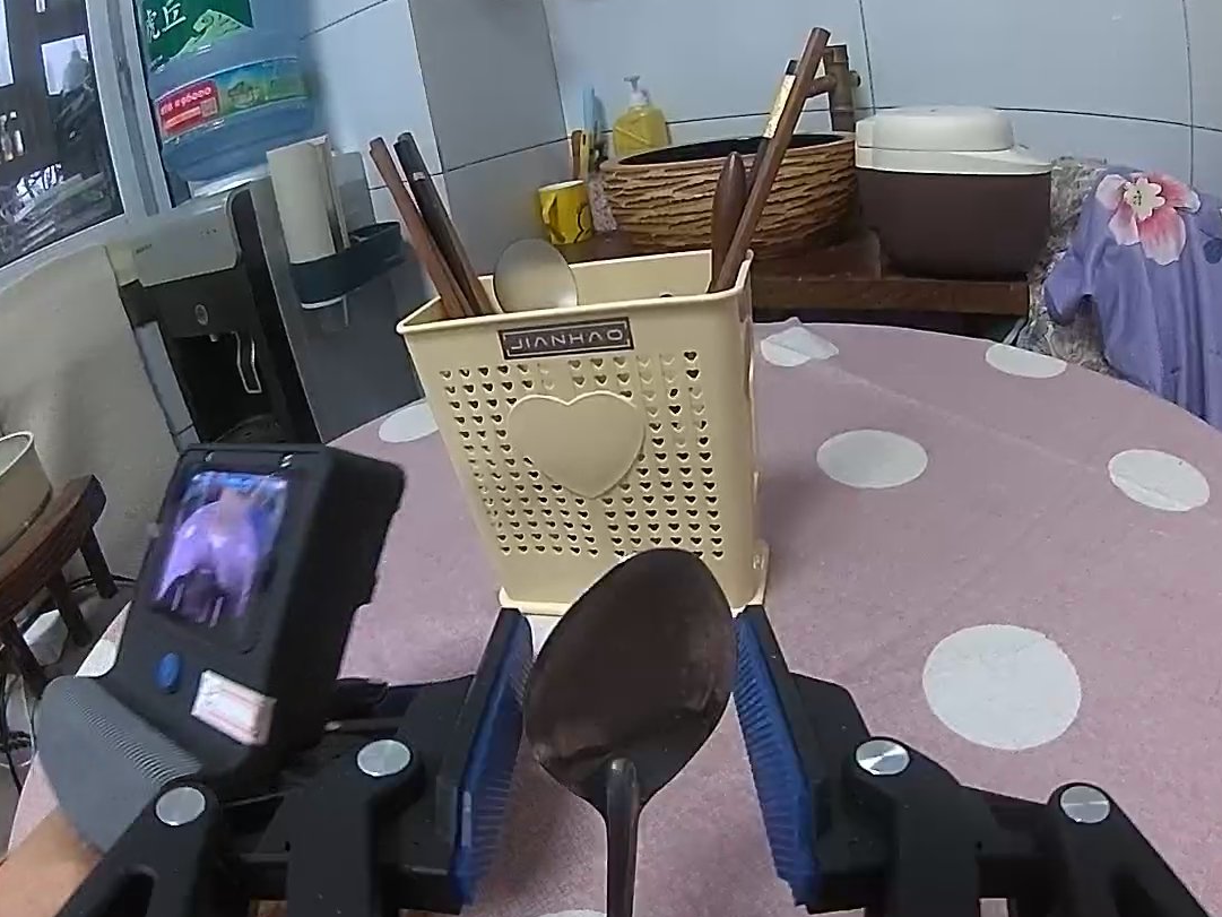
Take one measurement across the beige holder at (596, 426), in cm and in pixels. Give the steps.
True size ≈ 13.2 cm
Edges: (446, 446), (753, 427)
Size in pixels = √((753 − 446)² + (446 − 427)²) = 308 px
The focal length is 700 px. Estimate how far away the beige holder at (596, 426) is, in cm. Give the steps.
Depth = focal length × true size / size in pixels = 700 × 13.2 / 308 = 30.0 cm
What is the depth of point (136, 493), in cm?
96.6
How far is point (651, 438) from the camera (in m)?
0.274
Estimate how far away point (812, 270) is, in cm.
80.2
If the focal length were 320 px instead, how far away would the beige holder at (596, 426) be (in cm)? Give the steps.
Depth = focal length × true size / size in pixels = 320 × 13.2 / 308 = 13.7 cm
